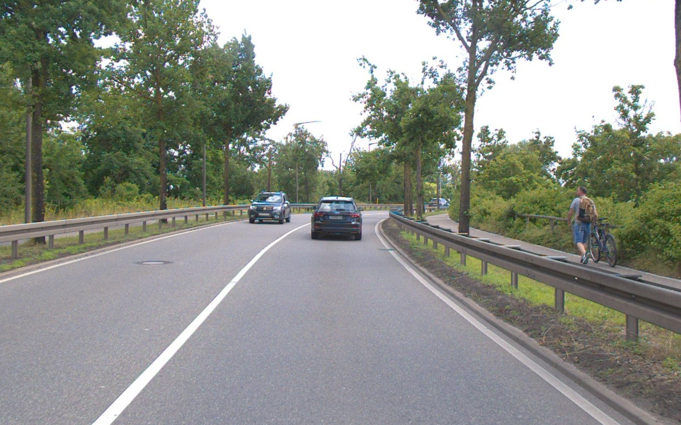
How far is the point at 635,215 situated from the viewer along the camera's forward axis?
1719 centimetres

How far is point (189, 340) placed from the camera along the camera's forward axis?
299 inches

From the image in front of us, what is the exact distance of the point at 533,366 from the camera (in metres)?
6.54

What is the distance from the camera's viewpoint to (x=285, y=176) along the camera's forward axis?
78424 millimetres

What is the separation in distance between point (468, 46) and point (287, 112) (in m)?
25.8

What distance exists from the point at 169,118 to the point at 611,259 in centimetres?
2039

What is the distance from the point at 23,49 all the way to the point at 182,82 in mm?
14008

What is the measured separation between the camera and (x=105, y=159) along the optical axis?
5808 centimetres

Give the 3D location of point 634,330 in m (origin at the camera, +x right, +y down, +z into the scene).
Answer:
(3.25, 1.25, 7.82)

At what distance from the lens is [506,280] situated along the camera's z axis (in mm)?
11845

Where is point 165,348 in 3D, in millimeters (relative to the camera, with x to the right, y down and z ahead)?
(-1767, 1304, 7199)

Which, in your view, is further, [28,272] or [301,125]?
[301,125]

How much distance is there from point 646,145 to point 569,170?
14.6 m

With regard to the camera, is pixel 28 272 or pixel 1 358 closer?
pixel 1 358

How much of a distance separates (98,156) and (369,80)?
26834mm

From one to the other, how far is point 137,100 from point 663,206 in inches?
857

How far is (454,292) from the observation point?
11.3 m

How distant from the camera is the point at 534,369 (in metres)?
6.45

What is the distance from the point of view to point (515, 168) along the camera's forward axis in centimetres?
4405

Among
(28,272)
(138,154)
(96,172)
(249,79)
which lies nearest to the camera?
(28,272)

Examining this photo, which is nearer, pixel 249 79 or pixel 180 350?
pixel 180 350

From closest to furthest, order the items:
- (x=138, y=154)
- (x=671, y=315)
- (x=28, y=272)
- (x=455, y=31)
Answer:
(x=671, y=315) → (x=28, y=272) → (x=455, y=31) → (x=138, y=154)

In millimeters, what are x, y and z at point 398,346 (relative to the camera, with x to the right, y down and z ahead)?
(605, 1340, 7469)
